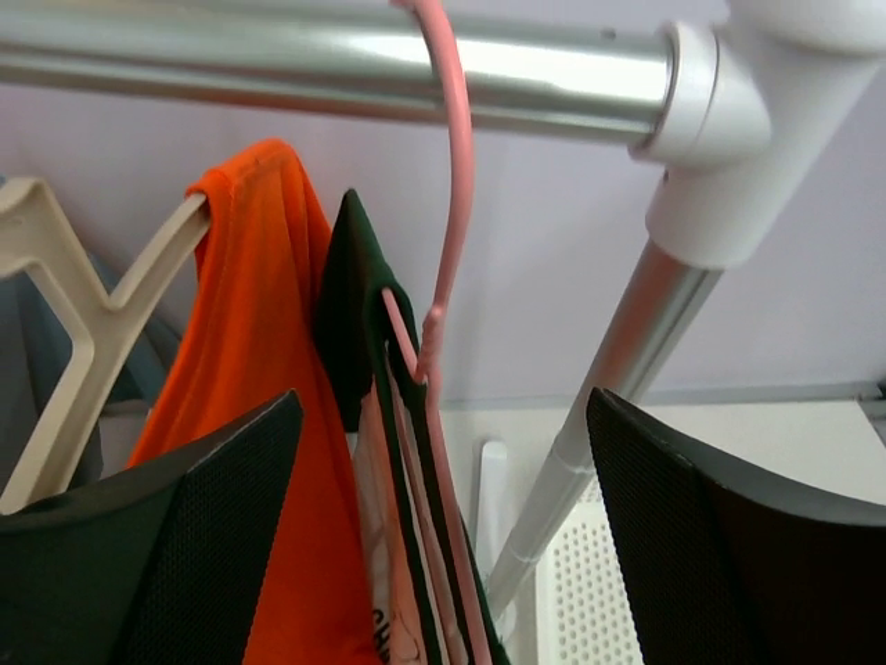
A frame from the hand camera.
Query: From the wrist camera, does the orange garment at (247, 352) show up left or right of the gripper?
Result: left
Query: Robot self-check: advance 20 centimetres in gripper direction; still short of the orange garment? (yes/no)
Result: no
